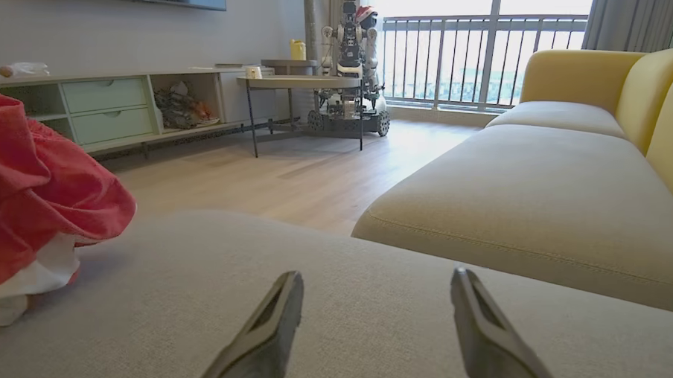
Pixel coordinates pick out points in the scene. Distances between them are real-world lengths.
spatial distance pixel (162, 51) to pixel (321, 74) - 1.2 m
pixel (407, 212) to pixel (68, 94) dist - 2.0 m
distance camera to pixel (162, 51) - 2.7 m
farther-by pixel (321, 74) vs pixel (61, 35) - 1.0 m
pixel (587, 204) depth - 0.6 m
real distance pixel (587, 204) to pixel (61, 35) - 2.6 m
distance from camera to pixel (173, 32) - 2.7 m
